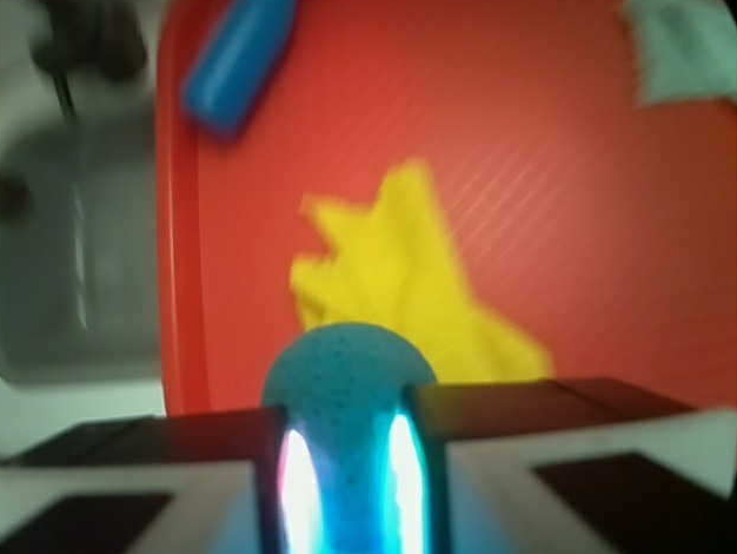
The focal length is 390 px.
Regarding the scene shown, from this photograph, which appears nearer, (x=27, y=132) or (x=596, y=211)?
(x=596, y=211)

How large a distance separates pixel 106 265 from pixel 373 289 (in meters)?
0.178

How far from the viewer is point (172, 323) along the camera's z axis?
192 millimetres

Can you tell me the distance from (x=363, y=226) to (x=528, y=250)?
0.263ft

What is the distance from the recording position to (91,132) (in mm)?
238

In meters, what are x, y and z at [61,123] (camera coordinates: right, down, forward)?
(-0.211, -0.106, 0.243)

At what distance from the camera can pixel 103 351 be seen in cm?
22.8

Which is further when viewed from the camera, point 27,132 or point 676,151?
point 27,132

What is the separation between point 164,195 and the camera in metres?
0.201

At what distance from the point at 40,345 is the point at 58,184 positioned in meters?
0.110

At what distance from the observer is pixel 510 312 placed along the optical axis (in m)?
0.187

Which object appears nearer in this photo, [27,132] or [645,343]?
[645,343]

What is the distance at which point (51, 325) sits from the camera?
9.29 inches

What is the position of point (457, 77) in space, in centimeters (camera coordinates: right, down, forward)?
(4.6, -10.3, 19.9)

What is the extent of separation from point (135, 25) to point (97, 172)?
0.323 ft

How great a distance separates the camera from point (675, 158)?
0.596 ft

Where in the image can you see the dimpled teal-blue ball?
(349, 376)

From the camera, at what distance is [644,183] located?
183 millimetres
